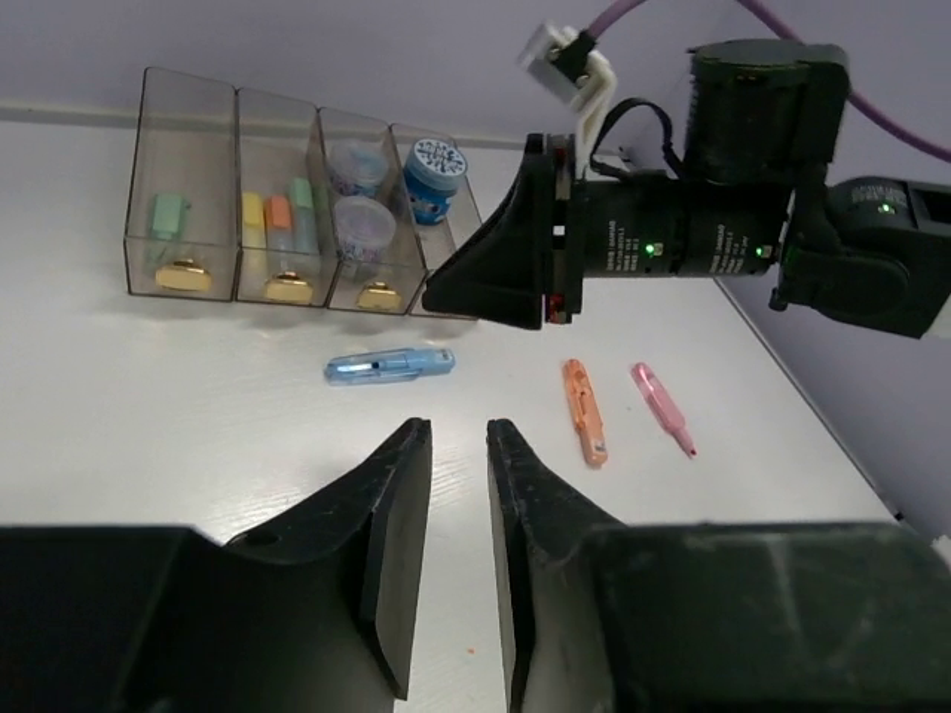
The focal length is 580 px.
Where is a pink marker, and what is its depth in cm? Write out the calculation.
Position in the image: (656, 394)
Edge pixels: (635, 365), (694, 454)
Apparent span = √((694 - 635)² + (454 - 365)²) = 107 px
True span ≈ 11.4 cm
Depth = focal length × true span / apparent span = 580 × 11.4 / 107 = 61.8 cm
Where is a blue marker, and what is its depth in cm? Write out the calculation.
Position in the image: (397, 364)
Edge pixels: (324, 373), (454, 359)
Apparent span = √((454 - 324)² + (373 - 359)²) = 131 px
True span ≈ 11.8 cm
Depth = focal length × true span / apparent span = 580 × 11.8 / 131 = 52.2 cm
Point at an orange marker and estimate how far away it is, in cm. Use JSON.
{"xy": [586, 415], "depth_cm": 57.2}
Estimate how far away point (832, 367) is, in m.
0.80
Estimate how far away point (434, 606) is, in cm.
41.7
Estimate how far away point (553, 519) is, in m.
0.08
